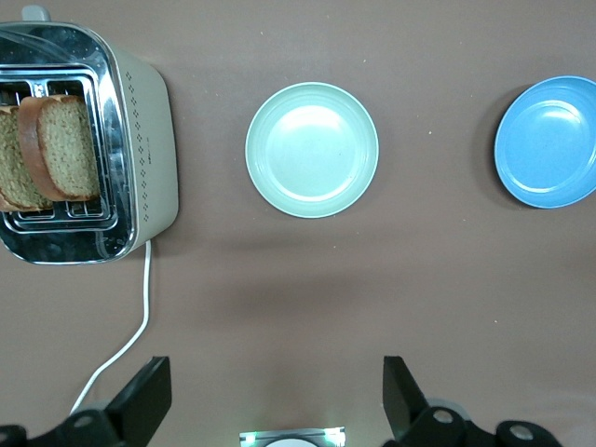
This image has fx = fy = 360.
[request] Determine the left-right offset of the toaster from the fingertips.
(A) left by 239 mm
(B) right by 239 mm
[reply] A
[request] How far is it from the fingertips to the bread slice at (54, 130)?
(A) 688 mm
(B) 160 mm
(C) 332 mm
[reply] C
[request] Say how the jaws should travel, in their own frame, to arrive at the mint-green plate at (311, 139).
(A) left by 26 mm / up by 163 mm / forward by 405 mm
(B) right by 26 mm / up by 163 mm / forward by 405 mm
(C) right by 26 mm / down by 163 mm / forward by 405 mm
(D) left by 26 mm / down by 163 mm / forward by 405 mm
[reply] B
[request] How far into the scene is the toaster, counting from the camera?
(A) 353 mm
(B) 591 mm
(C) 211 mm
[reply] A
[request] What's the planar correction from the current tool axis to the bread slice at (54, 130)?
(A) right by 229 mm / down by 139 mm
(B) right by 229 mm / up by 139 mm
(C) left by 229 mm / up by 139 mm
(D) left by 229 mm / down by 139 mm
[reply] C
